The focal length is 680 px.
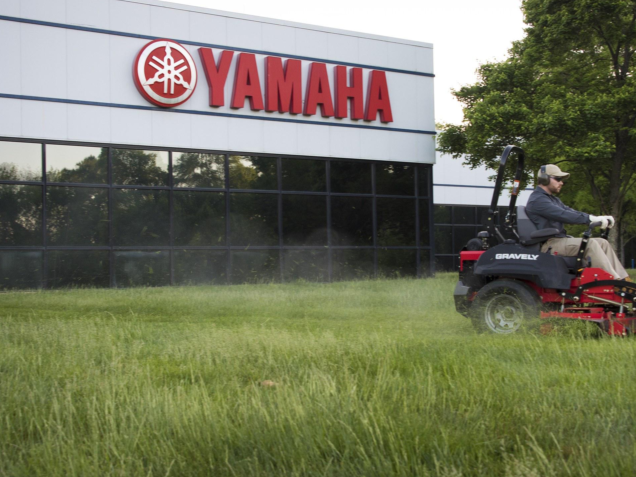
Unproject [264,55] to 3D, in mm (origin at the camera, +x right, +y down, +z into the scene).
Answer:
(-1694, -5847, 21860)

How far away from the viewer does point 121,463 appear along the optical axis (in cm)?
323

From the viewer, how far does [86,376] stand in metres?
5.40

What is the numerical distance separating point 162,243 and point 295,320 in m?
11.0

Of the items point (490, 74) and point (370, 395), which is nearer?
point (370, 395)

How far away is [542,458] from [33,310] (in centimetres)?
1081

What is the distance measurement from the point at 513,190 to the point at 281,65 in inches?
591

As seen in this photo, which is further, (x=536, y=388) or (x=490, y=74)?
(x=490, y=74)

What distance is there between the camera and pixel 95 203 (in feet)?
64.3

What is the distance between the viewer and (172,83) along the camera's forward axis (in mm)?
20310

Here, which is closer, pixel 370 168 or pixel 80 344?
pixel 80 344

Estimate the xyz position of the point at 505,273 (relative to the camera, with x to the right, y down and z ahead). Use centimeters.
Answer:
(220, 41, 794)

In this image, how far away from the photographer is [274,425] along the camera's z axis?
3.66 metres

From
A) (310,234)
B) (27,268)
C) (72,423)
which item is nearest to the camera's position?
(72,423)

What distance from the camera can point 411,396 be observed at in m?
4.22

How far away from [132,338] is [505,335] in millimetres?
4223

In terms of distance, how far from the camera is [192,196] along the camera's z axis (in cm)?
2078

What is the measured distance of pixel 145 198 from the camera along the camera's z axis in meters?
20.2

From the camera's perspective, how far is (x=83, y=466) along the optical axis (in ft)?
10.5

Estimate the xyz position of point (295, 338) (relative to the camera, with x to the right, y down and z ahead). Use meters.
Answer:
(-0.24, 1.06, 7.28)

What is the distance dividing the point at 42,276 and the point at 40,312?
7742 millimetres

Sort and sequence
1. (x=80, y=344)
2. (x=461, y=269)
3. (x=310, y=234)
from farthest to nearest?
(x=310, y=234) → (x=461, y=269) → (x=80, y=344)

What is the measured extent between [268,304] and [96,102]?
32.2 feet
